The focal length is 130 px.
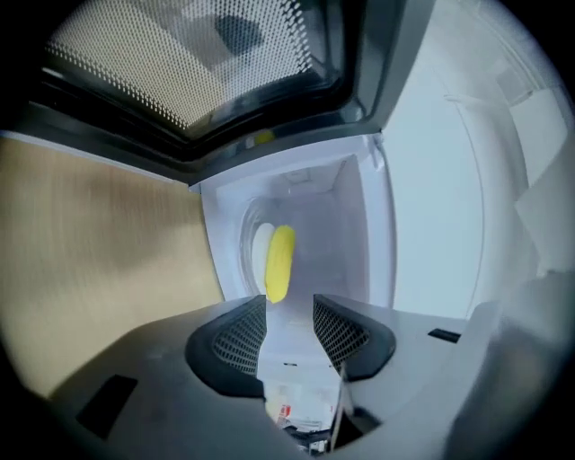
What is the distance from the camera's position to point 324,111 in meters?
0.080

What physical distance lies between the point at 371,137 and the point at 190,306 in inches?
10.65

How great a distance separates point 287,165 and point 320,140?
44 mm

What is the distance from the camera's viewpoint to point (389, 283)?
0.421ft

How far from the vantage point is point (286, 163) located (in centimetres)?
13.6

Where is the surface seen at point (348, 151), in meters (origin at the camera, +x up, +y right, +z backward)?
(0.078, 0.059, -0.119)

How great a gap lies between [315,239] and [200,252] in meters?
0.301

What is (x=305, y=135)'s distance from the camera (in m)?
0.102

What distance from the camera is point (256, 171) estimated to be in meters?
0.144

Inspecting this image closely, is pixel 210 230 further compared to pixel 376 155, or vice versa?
pixel 210 230

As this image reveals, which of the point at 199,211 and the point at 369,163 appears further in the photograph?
the point at 199,211

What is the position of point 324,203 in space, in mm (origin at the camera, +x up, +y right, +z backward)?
(72, 99, -369)

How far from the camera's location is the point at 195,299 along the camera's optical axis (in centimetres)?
14.0

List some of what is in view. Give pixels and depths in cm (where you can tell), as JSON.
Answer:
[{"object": "white plate", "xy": [259, 253]}, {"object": "corn", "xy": [279, 260], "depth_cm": 23.6}]

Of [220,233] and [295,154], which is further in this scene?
[220,233]

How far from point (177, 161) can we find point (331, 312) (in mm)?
182

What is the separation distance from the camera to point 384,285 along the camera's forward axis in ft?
0.427

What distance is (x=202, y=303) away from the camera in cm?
14.8
